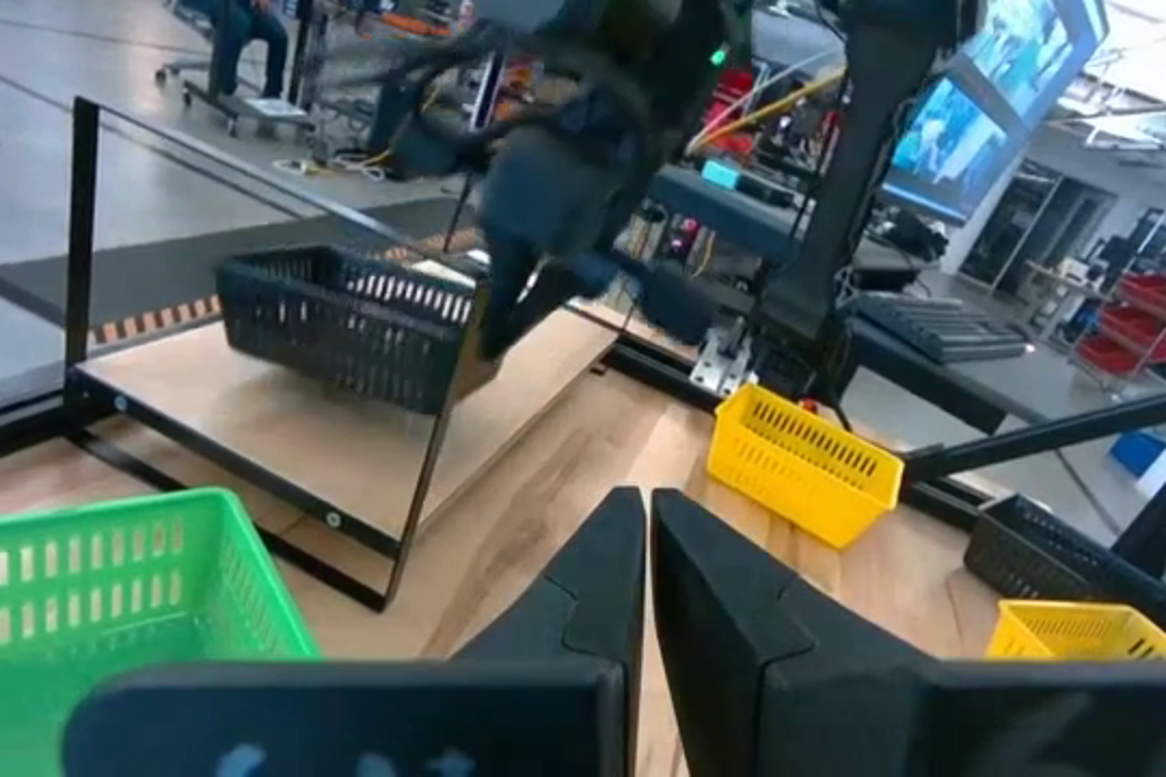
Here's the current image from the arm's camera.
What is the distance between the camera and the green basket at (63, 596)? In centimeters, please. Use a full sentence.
The camera sees the green basket at (63, 596) at a depth of 26.8 cm.
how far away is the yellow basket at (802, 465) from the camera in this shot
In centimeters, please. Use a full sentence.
In this image, the depth of the yellow basket at (802, 465) is roughly 53.3 cm.
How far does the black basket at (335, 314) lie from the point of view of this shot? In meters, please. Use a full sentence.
The distance between the lens and the black basket at (335, 314) is 0.356 m.
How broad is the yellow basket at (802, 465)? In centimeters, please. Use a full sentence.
The real-world width of the yellow basket at (802, 465) is close to 13.9 cm.
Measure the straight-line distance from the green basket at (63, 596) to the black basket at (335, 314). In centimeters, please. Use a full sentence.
Measured point to point, the green basket at (63, 596) and the black basket at (335, 314) are 16.6 cm apart.
